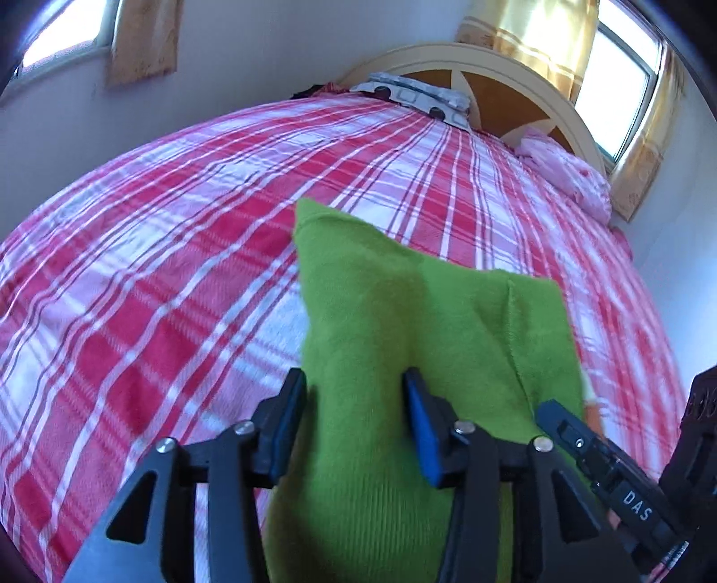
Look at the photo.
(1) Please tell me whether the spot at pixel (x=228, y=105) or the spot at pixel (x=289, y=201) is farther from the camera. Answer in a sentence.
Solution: The spot at pixel (x=228, y=105) is deeper.
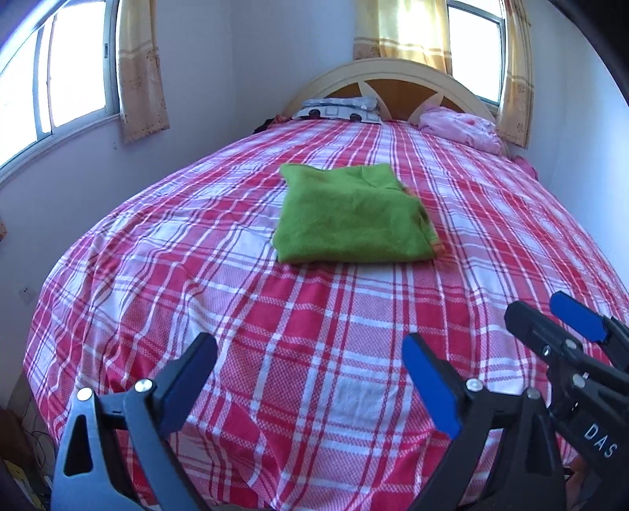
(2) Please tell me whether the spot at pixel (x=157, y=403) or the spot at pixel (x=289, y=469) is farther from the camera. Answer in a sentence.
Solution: The spot at pixel (x=289, y=469) is deeper.
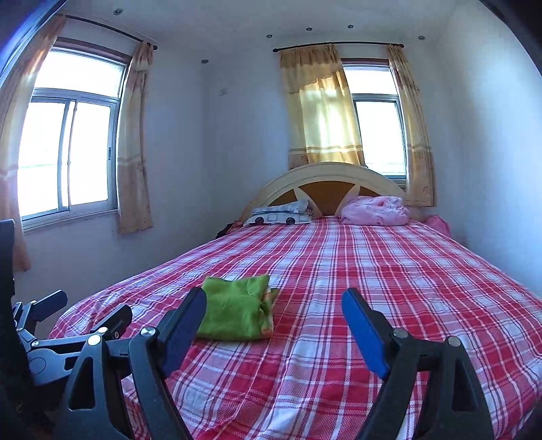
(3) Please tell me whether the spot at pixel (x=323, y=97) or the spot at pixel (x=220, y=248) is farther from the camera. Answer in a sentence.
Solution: The spot at pixel (x=323, y=97) is deeper.
